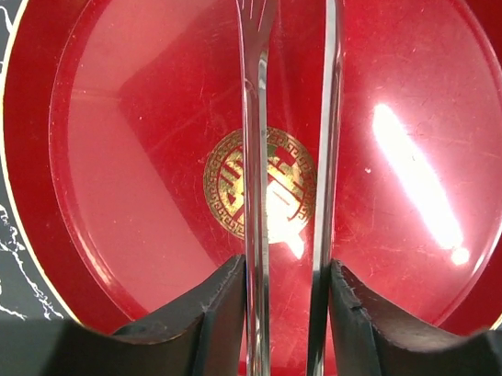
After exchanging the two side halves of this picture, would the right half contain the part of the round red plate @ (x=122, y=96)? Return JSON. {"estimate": "yes"}
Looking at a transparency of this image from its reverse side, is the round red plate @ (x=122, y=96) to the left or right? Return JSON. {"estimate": "right"}
